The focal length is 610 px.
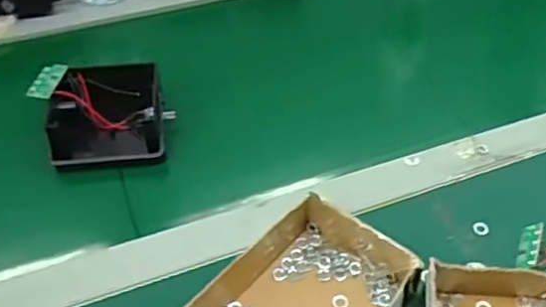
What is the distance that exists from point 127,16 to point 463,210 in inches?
16.29

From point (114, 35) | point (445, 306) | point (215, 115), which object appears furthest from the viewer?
point (215, 115)

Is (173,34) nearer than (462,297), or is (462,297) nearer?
(462,297)

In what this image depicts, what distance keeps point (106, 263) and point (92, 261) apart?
0.036ft

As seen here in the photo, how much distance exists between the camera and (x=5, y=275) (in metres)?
0.45

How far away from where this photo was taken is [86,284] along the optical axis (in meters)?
0.45

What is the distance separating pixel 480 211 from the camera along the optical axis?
47.3 centimetres

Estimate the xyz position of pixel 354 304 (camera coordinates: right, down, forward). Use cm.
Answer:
(5.7, 10.5, 41.6)

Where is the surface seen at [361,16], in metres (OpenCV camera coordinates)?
(0.114, -0.173, 0.795)

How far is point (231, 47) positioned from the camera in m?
0.76

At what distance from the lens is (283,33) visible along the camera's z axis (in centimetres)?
76.6

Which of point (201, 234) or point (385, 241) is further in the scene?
point (201, 234)

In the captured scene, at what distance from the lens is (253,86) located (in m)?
0.79

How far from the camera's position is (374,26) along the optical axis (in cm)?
81.9

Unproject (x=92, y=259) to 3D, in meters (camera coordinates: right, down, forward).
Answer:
(-0.132, 0.080, 0.466)

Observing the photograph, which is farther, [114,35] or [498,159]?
[114,35]

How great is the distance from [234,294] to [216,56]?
1.316 ft

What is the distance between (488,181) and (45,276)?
0.35 m

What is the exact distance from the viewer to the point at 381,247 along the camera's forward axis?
416 mm

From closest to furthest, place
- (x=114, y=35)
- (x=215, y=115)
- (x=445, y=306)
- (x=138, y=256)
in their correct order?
(x=445, y=306)
(x=138, y=256)
(x=114, y=35)
(x=215, y=115)

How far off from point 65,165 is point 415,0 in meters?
0.54

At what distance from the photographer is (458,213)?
0.47 metres

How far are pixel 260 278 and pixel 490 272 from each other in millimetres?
161
